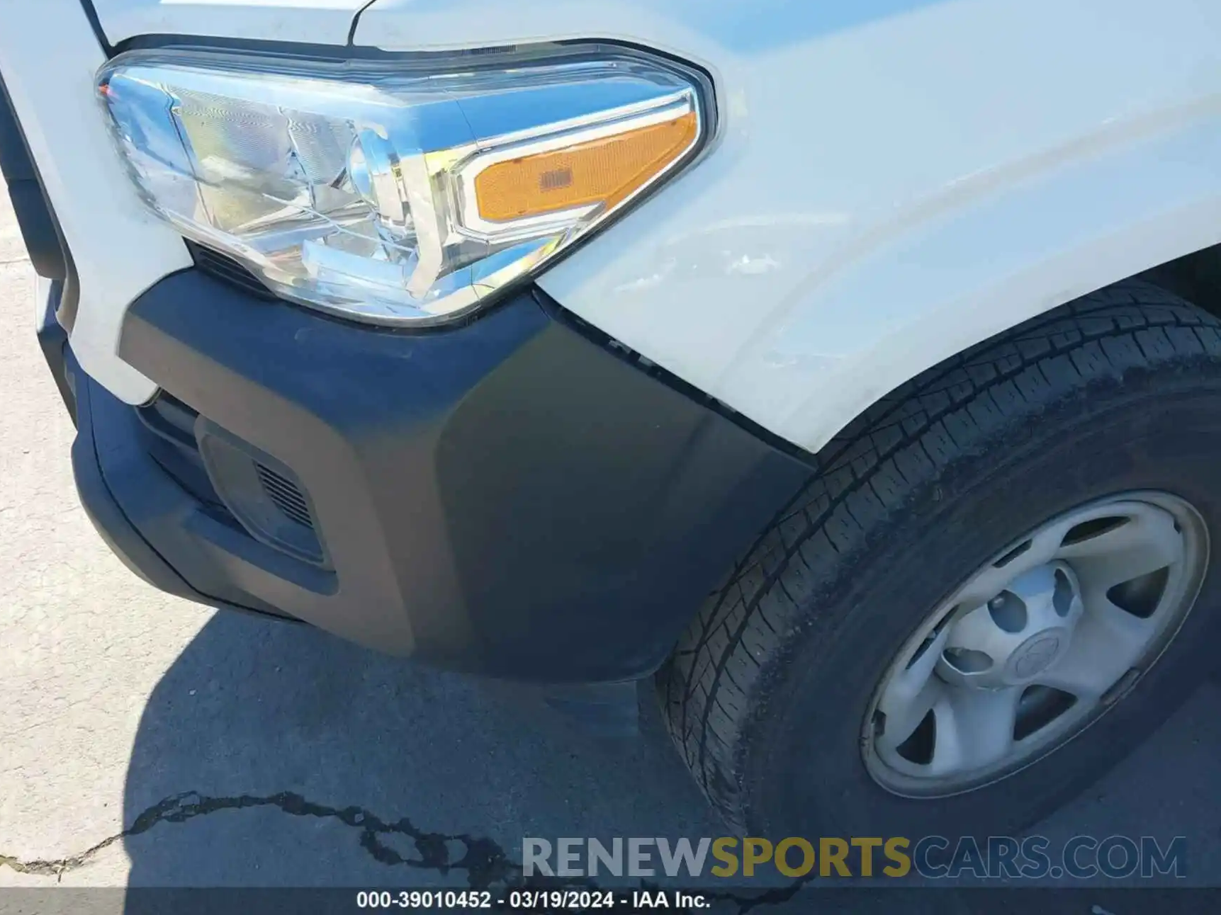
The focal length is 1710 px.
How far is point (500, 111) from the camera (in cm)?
146.0
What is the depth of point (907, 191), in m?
1.479
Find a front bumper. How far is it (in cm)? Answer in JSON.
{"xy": [413, 471], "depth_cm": 153.4}
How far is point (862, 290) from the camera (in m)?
1.504
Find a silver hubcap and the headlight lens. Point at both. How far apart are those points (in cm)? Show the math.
Silver hubcap: pixel (1036, 646), depth ≈ 188.5 cm
Headlight lens: pixel (395, 163), depth ≈ 146.8 cm
Difference in the image plane ≈ 81.9 cm
Depth difference = 188.5 − 146.8 = 41.7 cm
Straight-line distance = √(difference in the image plane² + depth difference²) = √(81.9² + 41.7²) = 91.9 cm
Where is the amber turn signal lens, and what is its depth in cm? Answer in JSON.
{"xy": [583, 171], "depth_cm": 146.8}
